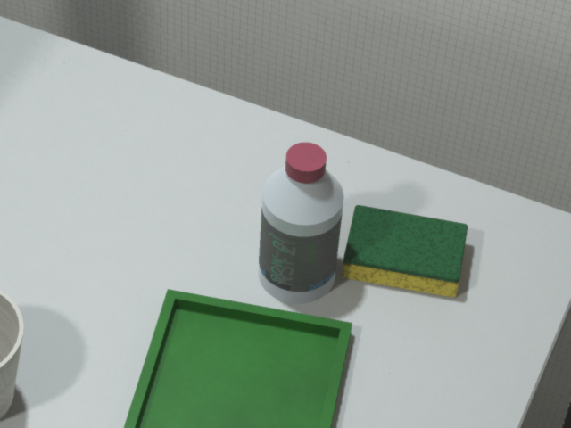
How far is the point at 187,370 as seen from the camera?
1180 millimetres

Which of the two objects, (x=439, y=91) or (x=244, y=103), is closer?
(x=244, y=103)

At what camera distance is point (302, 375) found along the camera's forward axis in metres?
1.18

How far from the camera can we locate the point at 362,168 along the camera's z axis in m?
1.33

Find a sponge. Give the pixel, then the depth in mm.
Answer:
(405, 251), 1240 mm

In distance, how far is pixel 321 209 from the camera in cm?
116.2

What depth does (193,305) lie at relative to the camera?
121.3cm

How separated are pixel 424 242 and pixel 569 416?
3.312 ft

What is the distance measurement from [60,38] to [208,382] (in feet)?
1.34

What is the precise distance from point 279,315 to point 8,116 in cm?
32.3

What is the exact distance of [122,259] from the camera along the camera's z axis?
1.25 meters

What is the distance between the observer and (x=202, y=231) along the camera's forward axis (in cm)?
127.7

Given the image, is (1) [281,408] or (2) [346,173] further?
(2) [346,173]

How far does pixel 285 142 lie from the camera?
53.13 inches

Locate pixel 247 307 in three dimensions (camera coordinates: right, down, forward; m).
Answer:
(-0.029, 0.072, 1.209)

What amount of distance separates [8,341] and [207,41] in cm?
53.2

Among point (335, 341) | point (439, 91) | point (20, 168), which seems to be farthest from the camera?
point (439, 91)

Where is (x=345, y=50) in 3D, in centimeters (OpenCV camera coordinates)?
(5.8, -15.9, 151.2)
